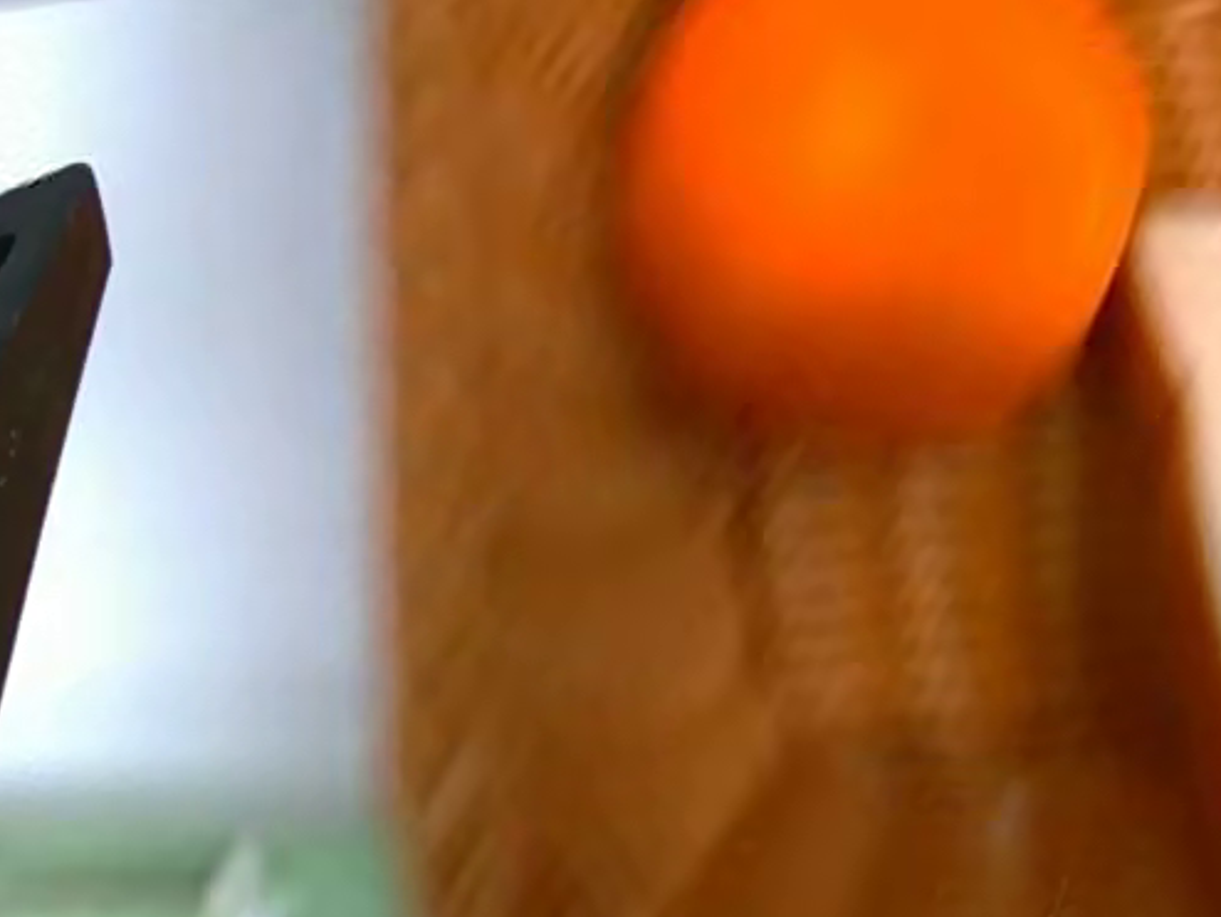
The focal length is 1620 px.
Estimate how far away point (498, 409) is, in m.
0.213
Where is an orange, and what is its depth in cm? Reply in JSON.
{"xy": [886, 161], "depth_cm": 20.7}
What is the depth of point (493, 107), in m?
0.223
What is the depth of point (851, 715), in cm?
26.3
